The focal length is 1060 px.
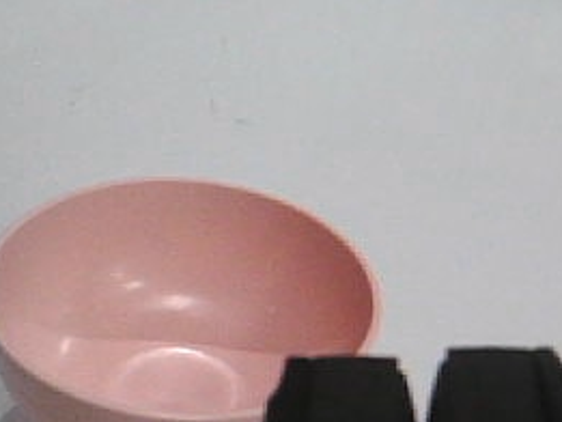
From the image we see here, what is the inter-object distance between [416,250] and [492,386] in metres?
0.411

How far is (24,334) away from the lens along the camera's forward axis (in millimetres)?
384

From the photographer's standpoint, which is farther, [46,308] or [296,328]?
[296,328]

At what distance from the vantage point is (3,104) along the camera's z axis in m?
0.576

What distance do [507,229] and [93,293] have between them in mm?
231

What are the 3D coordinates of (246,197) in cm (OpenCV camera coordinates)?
(-1.4, -0.6, 42.8)

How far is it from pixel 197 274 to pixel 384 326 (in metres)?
0.088

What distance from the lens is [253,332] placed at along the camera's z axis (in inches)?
16.85

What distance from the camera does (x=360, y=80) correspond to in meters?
0.670

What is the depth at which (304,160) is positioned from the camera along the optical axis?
573 mm

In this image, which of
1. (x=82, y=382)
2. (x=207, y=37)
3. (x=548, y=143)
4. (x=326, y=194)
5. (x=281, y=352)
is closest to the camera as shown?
(x=82, y=382)

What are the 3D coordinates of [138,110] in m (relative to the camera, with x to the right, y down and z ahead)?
(-0.078, -0.055, 0.594)

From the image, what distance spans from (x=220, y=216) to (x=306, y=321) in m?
0.054

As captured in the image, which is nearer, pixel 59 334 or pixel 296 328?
pixel 59 334

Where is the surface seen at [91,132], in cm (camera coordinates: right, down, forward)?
(-9.8, -4.1, 56.6)

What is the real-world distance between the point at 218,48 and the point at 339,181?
0.163 m

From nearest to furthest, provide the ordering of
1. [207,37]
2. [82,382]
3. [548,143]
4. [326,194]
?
[82,382] → [326,194] → [548,143] → [207,37]

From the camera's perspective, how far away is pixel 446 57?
0.725 meters

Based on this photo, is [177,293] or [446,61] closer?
[177,293]

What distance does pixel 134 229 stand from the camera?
418mm

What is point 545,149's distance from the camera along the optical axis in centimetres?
62.7

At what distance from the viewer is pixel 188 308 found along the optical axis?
16.73 inches

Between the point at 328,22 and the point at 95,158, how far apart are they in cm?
25.9
